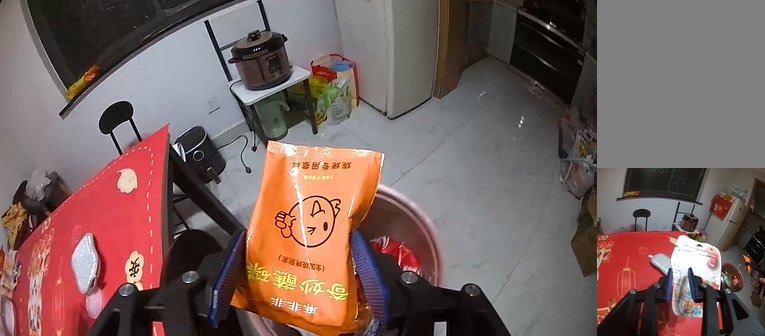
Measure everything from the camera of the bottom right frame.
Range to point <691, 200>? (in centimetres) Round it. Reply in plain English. In this image, the depth of point <691, 200> is roughly 130 cm.
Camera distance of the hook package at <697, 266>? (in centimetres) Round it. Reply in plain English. The camera is separated from the hook package at <697, 266> by 14 cm.
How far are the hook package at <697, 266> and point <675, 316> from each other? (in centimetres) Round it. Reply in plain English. The distance of the hook package at <697, 266> from point <675, 316> is about 23 cm.
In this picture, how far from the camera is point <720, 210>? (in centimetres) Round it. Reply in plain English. The camera is separated from point <720, 210> by 129 cm.
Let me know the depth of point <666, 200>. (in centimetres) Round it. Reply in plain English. Point <666, 200> lies at roughly 110 cm from the camera.
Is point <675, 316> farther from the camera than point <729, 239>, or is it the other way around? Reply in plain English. Of point <675, 316> and point <729, 239>, the more remote from the camera is point <729, 239>.
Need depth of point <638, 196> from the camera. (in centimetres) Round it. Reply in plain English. The camera is separated from point <638, 196> by 82 cm.
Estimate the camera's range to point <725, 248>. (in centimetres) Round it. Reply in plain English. From where the picture was taken, point <725, 248> is about 188 cm away.
